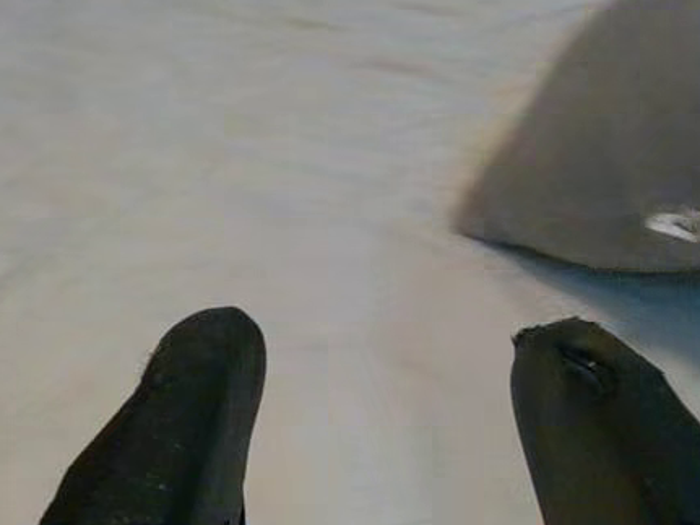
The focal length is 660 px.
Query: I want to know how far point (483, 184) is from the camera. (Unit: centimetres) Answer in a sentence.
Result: Along the camera's viewing axis, point (483, 184) is 39.1 cm out.
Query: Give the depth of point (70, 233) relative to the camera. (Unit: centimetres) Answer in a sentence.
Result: In this image, the depth of point (70, 233) is roughly 45.2 cm.
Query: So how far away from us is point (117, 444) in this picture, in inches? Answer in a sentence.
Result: Point (117, 444) lies at roughly 2.6 in from the camera.
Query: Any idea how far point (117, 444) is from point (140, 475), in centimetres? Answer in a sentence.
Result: Going straight from point (117, 444) to point (140, 475) covers 0.7 cm.
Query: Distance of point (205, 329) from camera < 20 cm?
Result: yes
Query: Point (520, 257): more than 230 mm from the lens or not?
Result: yes
